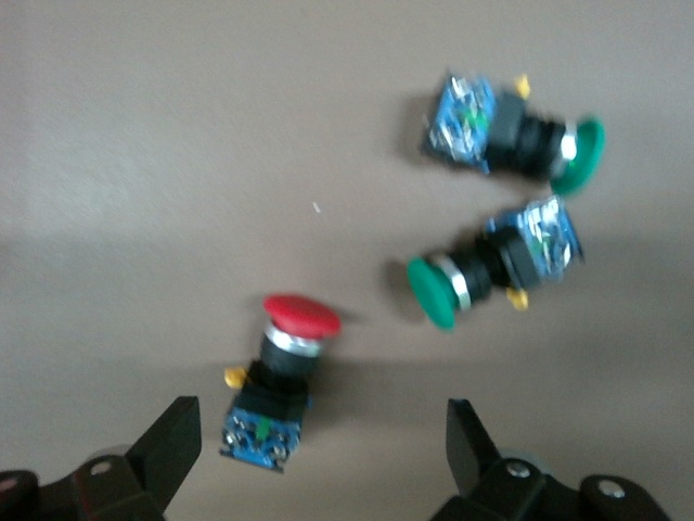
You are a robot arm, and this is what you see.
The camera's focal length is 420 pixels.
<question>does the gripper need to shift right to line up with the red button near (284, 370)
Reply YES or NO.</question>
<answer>NO</answer>
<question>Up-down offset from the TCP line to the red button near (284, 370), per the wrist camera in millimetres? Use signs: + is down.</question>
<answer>-12</answer>
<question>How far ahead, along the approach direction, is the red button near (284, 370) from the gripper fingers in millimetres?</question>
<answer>29</answer>
